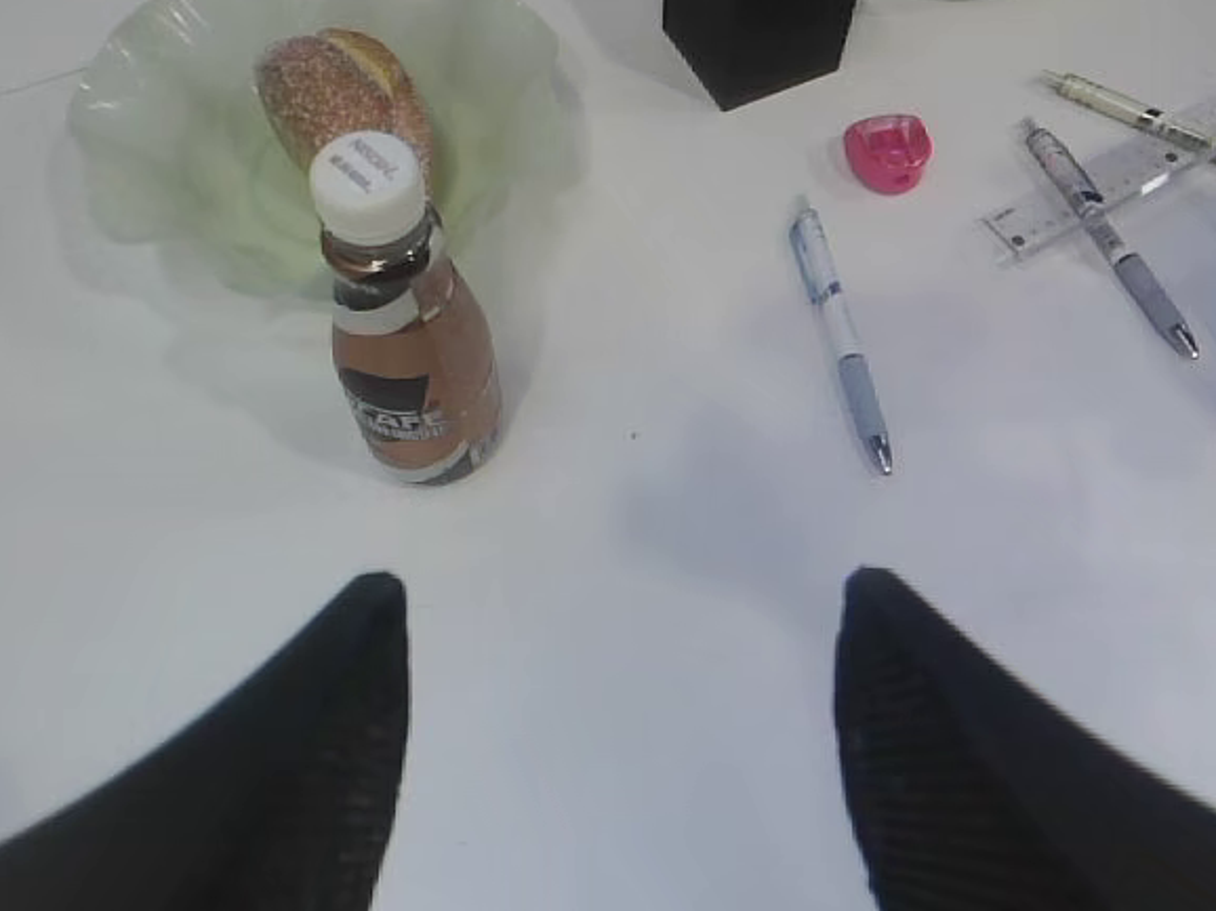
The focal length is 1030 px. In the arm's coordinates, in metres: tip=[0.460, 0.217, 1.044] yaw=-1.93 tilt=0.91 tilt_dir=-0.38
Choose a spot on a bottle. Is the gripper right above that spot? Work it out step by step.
Bottle: at (413, 343)
Spot straight below the gripper: (587, 875)
Gap right in the image ≈ -0.062 m
Gap up in the image ≈ 0.150 m
Image right, in the arm's axes = (cos(yaw), sin(yaw)) = (cos(-1.93), sin(-1.93)) = (-0.352, -0.936)
Image up, in the arm's axes = (-sin(yaw), cos(yaw)) = (0.936, -0.352)
Move = gap right × image right + gap up × image up = -0.062 × (-0.352, -0.936) + 0.150 × (0.936, -0.352) = (0.162, 0.005) m
Goal = tip + move = (0.460, 0.217) + (0.162, 0.005) = (0.622, 0.222) m
Distance to move = √(0.162² + 0.005²) = 0.162 m
Lined up (within 0.02 m)? 0.162 ≥ 0.02, so no
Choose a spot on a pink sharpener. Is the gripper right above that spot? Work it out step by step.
Pink sharpener: at (888, 148)
Spot straight below the gripper: (587, 875)
Gap right in the image ≈ 0.140 m
Gap up in the image ≈ 0.318 m
Image right, in the arm's axes = (cos(yaw), sin(yaw)) = (cos(-1.93), sin(-1.93)) = (-0.352, -0.936)
Image up, in the arm's axes = (-sin(yaw), cos(yaw)) = (0.936, -0.352)
Move = gap right × image right + gap up × image up = 0.140 × (-0.352, -0.936) + 0.318 × (0.936, -0.352) = (0.248, -0.243) m
Goal = tip + move = (0.460, 0.217) + (0.248, -0.243) = (0.708, -0.026) m
Distance to move = √(0.248² + (-0.243)²) = 0.347 m
Lined up (within 0.02 m)? 0.347 ≥ 0.02, so no
